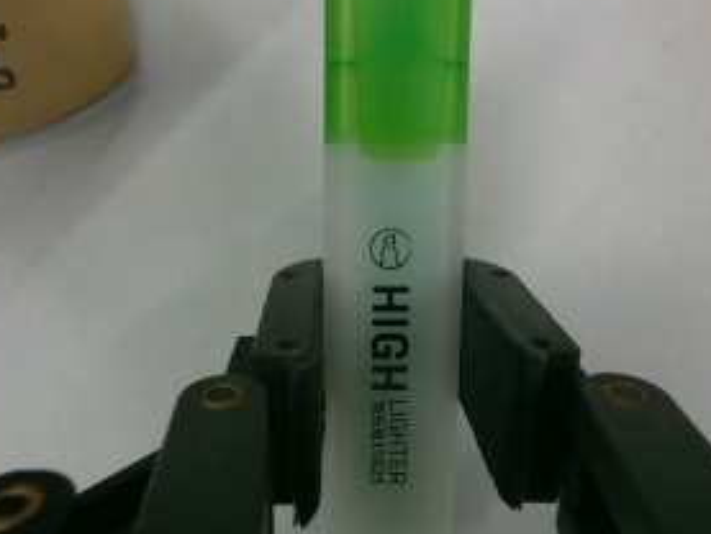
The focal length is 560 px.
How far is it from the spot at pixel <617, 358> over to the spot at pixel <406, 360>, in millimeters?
about 74 mm

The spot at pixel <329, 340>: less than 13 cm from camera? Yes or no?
yes

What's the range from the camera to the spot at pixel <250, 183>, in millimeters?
about 147 mm

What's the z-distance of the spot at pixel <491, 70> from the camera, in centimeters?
about 14.9 cm

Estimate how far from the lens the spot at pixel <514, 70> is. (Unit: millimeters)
about 148 mm

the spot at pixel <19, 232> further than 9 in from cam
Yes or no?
no

